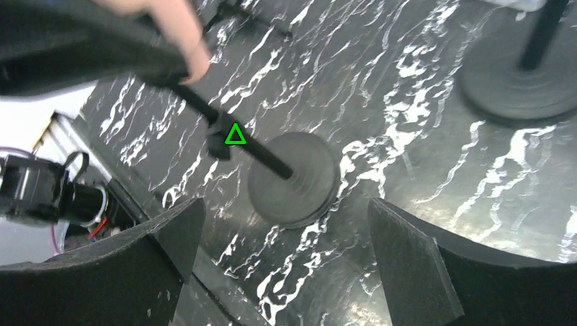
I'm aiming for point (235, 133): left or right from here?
left

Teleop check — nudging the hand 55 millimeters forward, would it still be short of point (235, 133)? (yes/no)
yes

